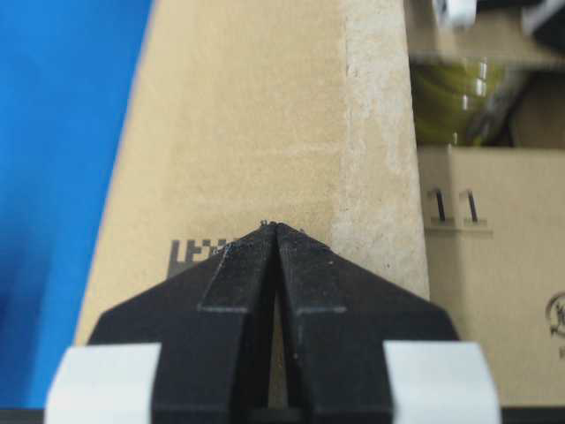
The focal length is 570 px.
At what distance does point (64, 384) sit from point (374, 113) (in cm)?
12.5

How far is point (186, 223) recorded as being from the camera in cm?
15.8

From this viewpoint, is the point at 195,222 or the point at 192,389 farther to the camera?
the point at 195,222

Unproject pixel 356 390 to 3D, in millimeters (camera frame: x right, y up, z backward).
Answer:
(11, -23, -79)

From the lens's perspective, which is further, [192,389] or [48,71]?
[48,71]

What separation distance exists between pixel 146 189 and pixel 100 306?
0.04 metres

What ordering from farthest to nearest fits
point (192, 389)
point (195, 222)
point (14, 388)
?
1. point (14, 388)
2. point (195, 222)
3. point (192, 389)

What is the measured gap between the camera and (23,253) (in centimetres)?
28.1

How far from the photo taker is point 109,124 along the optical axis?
1.046 ft

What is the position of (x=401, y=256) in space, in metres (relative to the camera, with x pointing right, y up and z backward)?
(0.032, -0.010, -0.151)

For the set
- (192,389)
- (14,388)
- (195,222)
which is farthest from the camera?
(14,388)

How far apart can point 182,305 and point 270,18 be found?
0.418ft

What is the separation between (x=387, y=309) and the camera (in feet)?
0.32

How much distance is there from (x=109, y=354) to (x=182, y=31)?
140mm

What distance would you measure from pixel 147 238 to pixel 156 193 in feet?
0.05

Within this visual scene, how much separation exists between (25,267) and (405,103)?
20.0cm

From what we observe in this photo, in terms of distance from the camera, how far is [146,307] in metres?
0.10

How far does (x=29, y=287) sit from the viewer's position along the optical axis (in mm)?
274

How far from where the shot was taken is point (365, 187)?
16.2cm

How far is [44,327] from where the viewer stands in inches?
10.49

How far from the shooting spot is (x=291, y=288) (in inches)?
4.31

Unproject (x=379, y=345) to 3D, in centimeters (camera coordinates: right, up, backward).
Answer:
(1.5, -1.8, -8.4)

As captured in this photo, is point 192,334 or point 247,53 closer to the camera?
point 192,334
